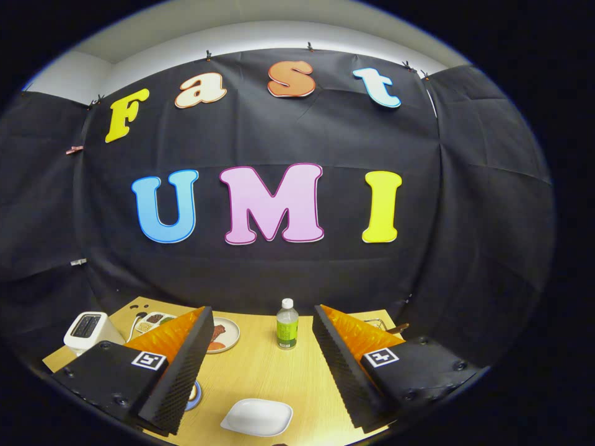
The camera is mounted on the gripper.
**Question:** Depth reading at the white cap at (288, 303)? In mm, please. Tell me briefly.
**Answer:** Along the camera's viewing axis, the white cap at (288, 303) is 484 millimeters out.

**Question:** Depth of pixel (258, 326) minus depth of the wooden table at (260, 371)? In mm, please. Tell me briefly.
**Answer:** Measured from the camera, pixel (258, 326) sits behind the wooden table at (260, 371) by 231 millimeters.

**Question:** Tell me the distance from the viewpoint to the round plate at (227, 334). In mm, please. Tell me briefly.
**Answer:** The distance from the camera to the round plate at (227, 334) is 564 millimeters.

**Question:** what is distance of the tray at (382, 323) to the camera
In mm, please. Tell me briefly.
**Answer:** In camera coordinates, the tray at (382, 323) has a depth of 615 millimeters.

